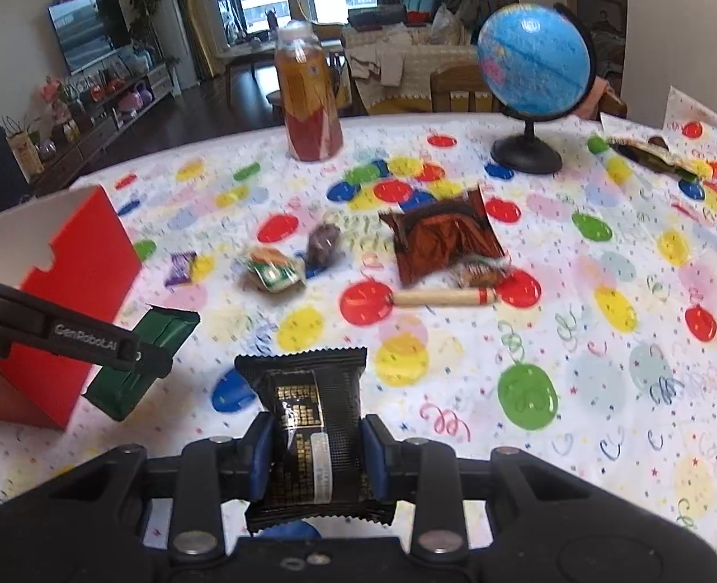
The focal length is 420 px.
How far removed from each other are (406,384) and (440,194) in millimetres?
244

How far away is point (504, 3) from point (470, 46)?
11.88 inches

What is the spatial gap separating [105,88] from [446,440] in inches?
152.26

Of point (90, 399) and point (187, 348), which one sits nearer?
point (90, 399)

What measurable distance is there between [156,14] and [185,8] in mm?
375

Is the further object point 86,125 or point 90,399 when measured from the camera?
point 86,125

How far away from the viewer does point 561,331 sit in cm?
29.2

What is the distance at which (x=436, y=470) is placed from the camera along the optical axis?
0.268ft

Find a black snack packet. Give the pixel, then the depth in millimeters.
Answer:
(309,420), 128 millimeters

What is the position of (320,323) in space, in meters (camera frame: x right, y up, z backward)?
(-0.029, -0.025, -0.322)

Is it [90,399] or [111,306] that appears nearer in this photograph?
[90,399]

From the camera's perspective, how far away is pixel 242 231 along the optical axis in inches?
16.87

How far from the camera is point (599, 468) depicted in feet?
0.69

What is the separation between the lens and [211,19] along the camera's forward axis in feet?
12.60

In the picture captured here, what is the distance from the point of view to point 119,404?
0.691 feet

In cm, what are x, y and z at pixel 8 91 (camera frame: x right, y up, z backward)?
(-237.1, 149.1, -188.1)

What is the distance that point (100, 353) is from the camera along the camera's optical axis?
0.15 meters

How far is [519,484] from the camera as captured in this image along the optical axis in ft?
0.24

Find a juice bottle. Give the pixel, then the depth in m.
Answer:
(309, 98), 0.472 m

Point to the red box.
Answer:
(66,302)
